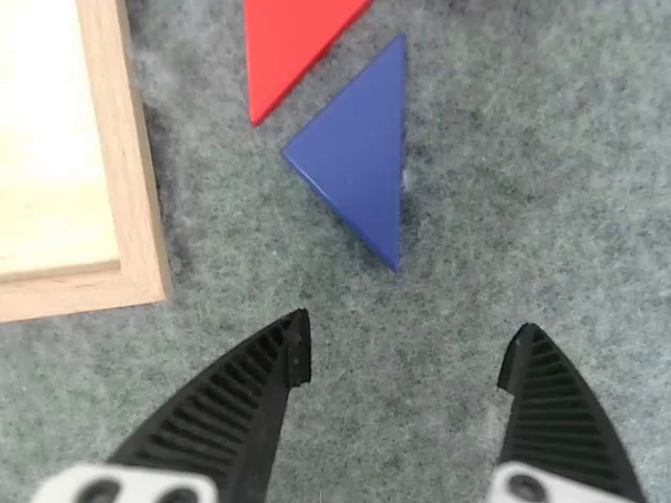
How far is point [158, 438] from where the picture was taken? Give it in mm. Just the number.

86

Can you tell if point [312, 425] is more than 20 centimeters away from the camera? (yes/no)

no

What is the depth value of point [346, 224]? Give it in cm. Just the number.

14.5

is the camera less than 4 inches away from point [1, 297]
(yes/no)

no

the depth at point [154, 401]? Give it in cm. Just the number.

14.4

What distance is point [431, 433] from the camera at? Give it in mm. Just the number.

155

